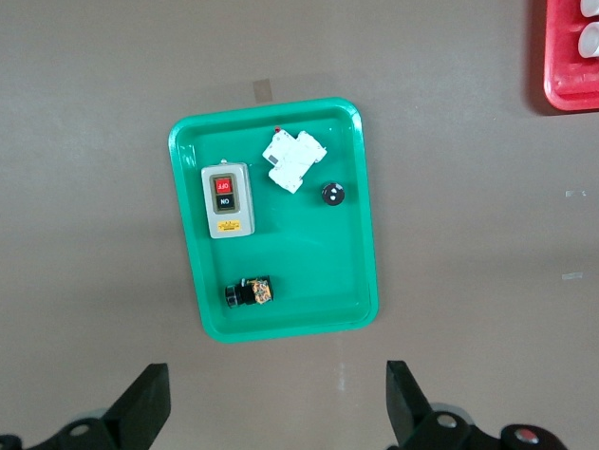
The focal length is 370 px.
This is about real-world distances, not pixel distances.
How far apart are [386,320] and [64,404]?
0.556 metres

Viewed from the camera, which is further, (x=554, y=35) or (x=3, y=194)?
(x=3, y=194)

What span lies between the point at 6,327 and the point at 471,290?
0.740 meters

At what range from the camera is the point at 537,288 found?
1.834ft

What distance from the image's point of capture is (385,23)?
49.6cm

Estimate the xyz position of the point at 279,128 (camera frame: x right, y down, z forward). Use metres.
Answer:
(-0.027, -0.130, 0.497)

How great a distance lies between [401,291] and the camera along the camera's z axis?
564 mm

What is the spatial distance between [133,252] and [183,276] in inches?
3.33

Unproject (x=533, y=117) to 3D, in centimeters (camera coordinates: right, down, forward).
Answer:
(33.1, -15.2, 51.3)

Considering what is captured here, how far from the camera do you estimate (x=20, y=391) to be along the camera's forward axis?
610 mm

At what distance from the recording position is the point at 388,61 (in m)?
0.504

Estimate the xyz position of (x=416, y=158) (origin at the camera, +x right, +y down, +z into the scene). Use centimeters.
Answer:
(16.8, -9.6, 52.7)

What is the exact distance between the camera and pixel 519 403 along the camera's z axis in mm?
596

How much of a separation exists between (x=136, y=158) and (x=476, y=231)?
1.680 ft

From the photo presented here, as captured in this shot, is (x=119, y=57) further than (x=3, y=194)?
No

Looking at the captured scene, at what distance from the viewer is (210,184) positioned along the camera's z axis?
48.7 cm

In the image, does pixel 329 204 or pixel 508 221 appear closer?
pixel 329 204

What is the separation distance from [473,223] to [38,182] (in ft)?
2.126

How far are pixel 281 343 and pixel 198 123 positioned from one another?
0.353 metres

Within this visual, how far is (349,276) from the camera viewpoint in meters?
0.560

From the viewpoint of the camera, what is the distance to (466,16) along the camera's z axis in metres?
0.492
